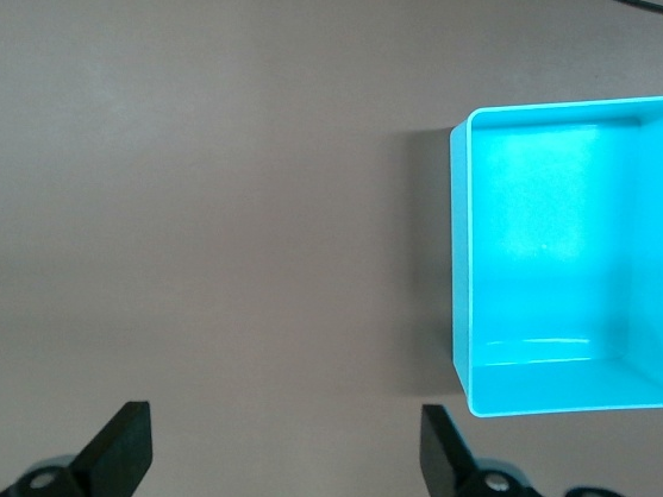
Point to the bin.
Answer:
[461, 268]

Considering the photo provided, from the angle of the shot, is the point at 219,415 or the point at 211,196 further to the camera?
the point at 219,415

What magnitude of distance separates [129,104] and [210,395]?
355 mm

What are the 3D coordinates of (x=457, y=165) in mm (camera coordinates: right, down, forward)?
(130, -86, 478)

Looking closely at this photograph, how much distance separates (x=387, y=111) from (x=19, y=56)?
0.411 m

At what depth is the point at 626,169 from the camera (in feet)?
1.698

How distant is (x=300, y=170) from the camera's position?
51.5 cm

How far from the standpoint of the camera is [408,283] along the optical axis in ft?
1.768

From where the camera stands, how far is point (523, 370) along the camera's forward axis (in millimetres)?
533

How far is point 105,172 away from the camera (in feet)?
1.696

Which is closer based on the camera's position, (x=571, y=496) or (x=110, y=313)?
(x=571, y=496)

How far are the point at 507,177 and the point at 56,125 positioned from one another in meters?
0.511

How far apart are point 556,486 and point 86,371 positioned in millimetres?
601

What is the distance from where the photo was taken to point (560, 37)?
1.635ft

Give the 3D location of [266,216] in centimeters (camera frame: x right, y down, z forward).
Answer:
(-7.5, -3.6, 52.4)

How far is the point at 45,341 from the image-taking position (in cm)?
55.1

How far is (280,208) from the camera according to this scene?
522mm
